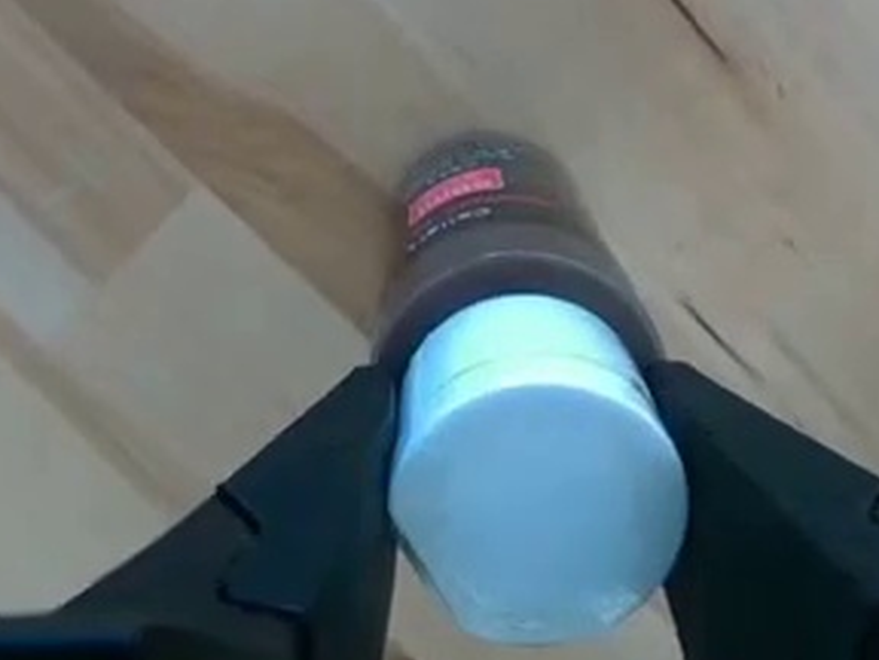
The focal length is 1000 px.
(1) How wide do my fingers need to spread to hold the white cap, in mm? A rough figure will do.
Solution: 25 mm
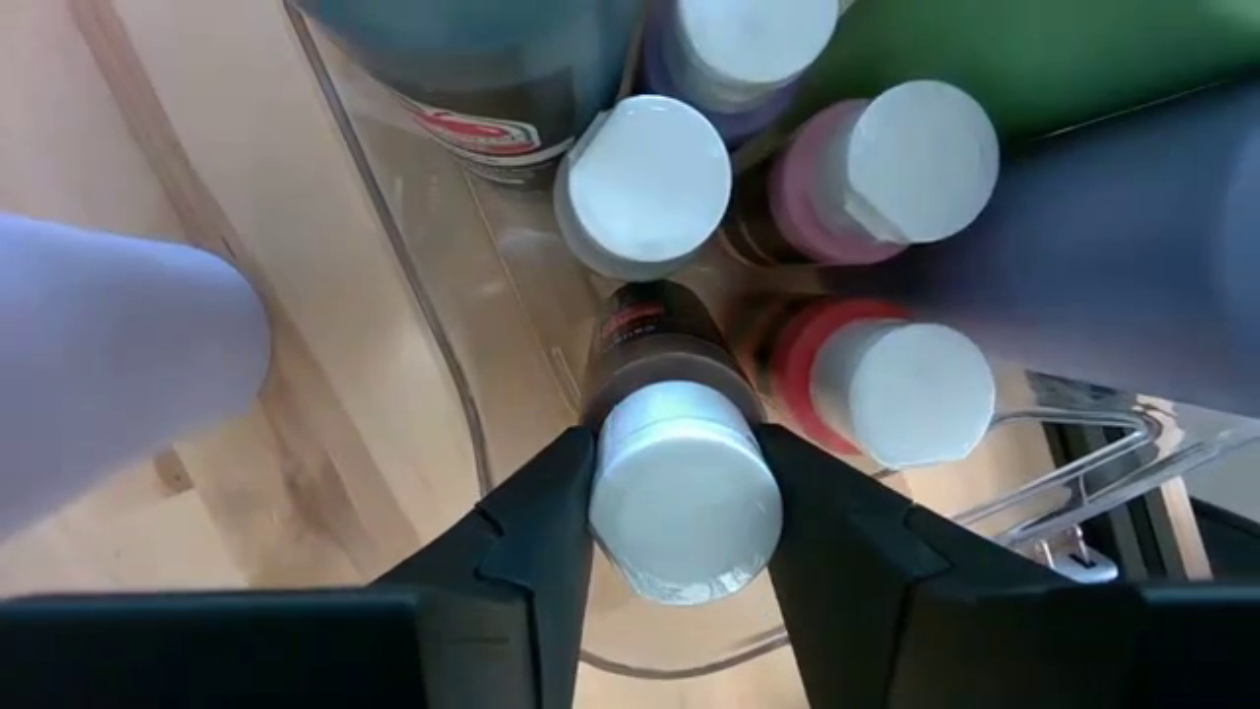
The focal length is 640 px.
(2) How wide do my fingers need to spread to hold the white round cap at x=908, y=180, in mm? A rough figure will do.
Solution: 28 mm
